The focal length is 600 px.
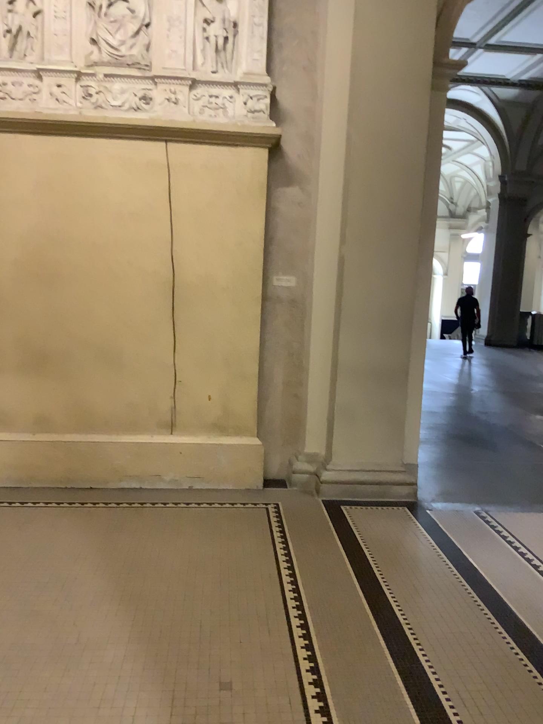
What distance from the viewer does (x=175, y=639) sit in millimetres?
2652

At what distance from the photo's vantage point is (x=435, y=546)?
3.72m

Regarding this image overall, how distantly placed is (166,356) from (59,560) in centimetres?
164

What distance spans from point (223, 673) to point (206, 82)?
148 inches

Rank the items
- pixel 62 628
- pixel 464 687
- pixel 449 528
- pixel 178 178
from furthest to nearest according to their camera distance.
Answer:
pixel 178 178, pixel 449 528, pixel 62 628, pixel 464 687

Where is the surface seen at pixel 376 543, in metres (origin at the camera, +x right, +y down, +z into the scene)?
(0.66, 1.17, 3.74)

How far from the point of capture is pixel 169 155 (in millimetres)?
4281

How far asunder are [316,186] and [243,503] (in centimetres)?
240

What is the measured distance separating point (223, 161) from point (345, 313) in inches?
55.6

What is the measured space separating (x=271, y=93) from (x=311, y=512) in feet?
10.1

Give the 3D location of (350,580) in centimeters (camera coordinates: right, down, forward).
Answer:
(43, 122, 324)

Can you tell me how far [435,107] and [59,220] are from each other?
2.79 m

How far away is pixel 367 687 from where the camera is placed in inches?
94.6

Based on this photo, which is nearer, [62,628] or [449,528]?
[62,628]

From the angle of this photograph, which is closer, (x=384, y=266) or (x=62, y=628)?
(x=62, y=628)

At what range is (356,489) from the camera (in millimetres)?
4500

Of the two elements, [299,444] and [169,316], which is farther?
[299,444]

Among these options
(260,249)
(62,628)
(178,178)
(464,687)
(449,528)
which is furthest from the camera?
(260,249)

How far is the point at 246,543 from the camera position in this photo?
366cm

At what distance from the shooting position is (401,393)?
4539mm

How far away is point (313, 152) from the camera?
453cm

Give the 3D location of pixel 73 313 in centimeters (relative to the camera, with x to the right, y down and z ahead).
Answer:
(-143, -29, 438)

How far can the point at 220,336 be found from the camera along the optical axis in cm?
448
